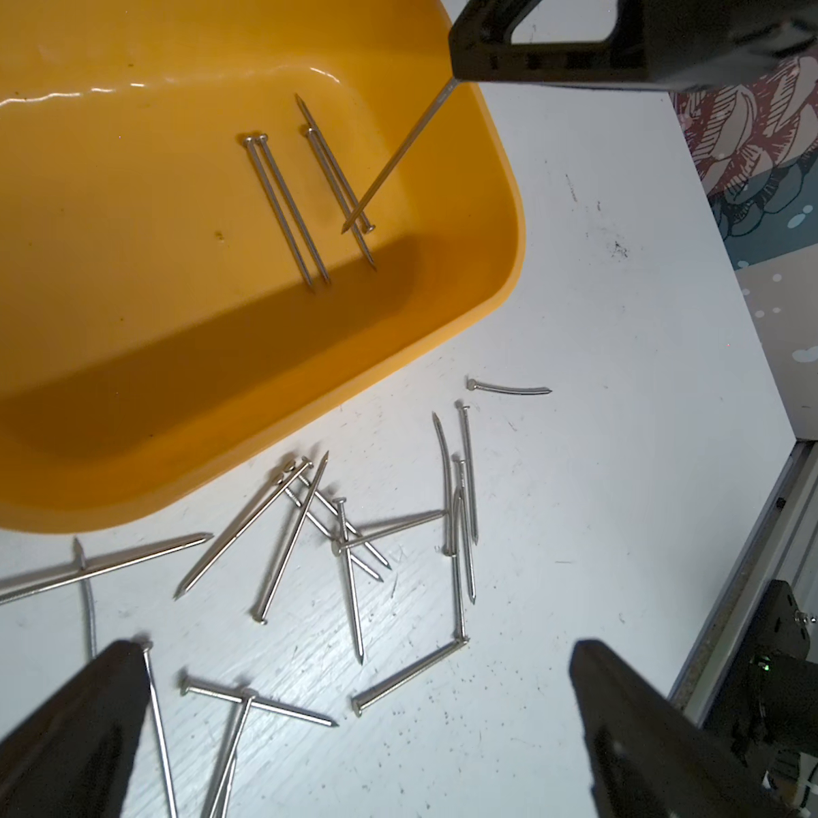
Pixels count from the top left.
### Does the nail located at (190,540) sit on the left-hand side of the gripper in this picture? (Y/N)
Y

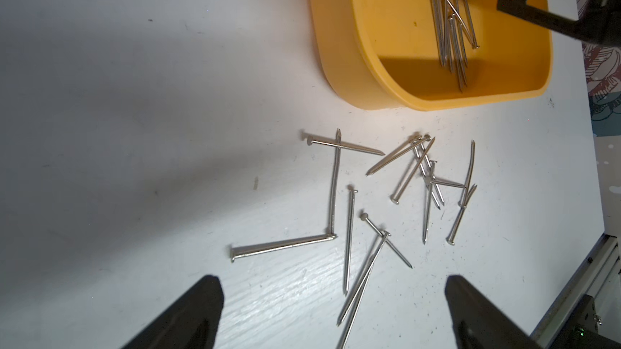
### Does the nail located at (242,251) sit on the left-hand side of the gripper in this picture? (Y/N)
Y

